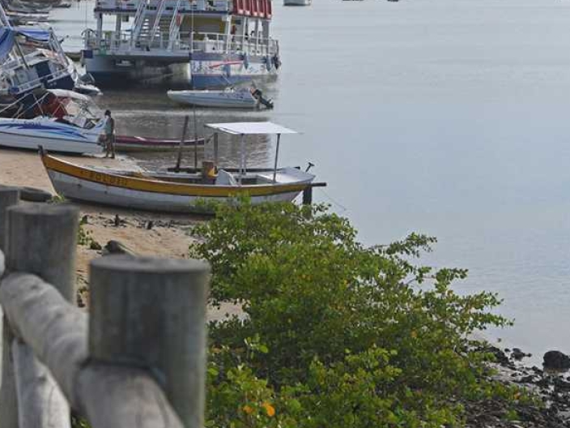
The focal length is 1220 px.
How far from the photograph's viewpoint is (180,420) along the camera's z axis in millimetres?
2148

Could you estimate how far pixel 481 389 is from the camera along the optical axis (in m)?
12.4

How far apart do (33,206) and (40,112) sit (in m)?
41.0

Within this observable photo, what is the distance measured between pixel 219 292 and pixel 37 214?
35.4 ft

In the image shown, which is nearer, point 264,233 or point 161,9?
point 264,233

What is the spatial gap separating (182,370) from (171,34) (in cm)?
6364

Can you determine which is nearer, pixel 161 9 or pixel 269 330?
pixel 269 330

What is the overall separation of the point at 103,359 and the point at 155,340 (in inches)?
5.2

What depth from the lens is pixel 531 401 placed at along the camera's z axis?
46.8 ft

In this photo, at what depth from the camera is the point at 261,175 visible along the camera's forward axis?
31289 mm

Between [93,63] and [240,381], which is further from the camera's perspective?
[93,63]

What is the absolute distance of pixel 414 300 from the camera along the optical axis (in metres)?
12.9

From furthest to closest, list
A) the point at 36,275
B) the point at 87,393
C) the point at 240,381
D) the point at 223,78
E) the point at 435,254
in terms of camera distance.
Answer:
1. the point at 223,78
2. the point at 435,254
3. the point at 240,381
4. the point at 36,275
5. the point at 87,393

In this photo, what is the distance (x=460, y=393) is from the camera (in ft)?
41.8

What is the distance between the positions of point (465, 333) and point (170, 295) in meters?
12.1

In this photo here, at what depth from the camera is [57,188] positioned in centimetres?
3007

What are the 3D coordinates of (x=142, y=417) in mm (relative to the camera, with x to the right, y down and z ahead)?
(-240, 343, 2058)

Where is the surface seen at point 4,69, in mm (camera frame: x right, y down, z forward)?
(-11006, -5671, 47354)

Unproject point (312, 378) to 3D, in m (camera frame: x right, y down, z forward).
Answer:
(0.24, 1.45, 10.83)

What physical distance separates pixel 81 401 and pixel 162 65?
2561 inches

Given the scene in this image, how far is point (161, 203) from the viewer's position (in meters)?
29.3

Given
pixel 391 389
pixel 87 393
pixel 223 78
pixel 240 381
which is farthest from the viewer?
pixel 223 78

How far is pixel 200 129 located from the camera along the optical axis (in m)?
51.4
